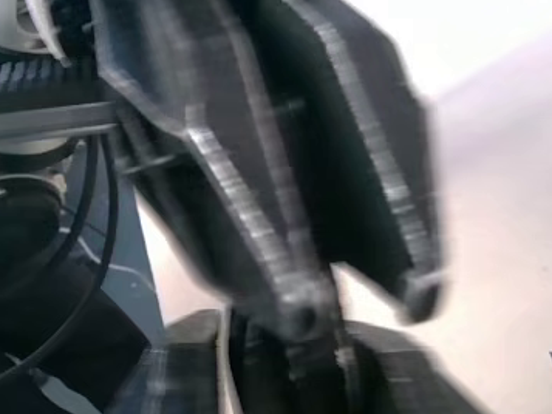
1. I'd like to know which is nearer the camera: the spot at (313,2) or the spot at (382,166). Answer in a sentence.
The spot at (382,166) is nearer the lens.
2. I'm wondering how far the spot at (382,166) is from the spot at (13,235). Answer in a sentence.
I'd say 10.2 inches.
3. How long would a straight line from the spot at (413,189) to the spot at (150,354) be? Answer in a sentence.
They're about 1.5 inches apart.
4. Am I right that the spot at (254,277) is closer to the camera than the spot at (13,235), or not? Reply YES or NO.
YES
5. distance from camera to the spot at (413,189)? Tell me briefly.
Around 2.8 inches.
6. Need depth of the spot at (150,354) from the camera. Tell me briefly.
Roughly 3.1 inches from the viewpoint.
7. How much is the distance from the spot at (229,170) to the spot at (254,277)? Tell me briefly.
Roughly 0.5 inches.
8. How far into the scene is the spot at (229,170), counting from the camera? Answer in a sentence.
The camera is 2.7 inches from the spot at (229,170).
